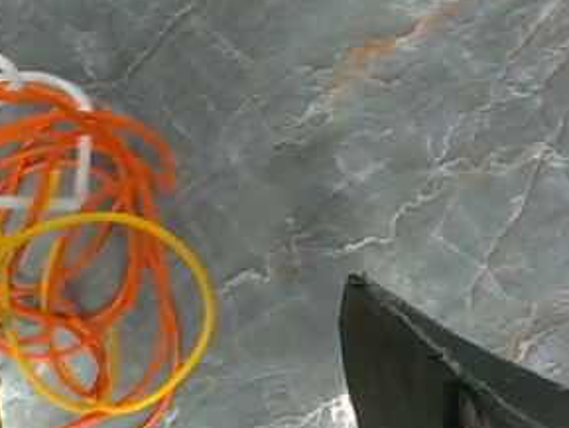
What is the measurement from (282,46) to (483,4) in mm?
54

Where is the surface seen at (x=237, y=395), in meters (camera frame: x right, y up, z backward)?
(-0.013, -0.049, -0.211)

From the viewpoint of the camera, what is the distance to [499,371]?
0.339ft

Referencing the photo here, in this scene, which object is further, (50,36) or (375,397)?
(50,36)

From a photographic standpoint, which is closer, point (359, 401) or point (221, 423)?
point (359, 401)

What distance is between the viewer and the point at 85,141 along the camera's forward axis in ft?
0.660

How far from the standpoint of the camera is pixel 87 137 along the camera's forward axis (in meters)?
0.200

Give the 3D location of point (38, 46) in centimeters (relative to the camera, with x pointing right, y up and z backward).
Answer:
(-6.7, 4.6, -20.2)

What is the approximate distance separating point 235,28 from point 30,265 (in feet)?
0.278

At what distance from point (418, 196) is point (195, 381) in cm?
7.8

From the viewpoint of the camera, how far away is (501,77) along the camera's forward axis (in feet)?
0.701

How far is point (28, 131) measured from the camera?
202mm

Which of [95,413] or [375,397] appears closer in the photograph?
[375,397]

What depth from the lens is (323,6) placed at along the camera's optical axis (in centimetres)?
20.9

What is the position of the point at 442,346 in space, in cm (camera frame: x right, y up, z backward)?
(2.2, -1.8, -11.2)

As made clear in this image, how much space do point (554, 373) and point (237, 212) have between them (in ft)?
0.312

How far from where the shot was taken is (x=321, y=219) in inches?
8.31

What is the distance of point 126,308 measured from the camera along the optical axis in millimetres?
207

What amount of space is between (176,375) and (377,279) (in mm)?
60

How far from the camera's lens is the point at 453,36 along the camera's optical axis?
0.212 m

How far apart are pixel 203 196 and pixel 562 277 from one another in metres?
0.098
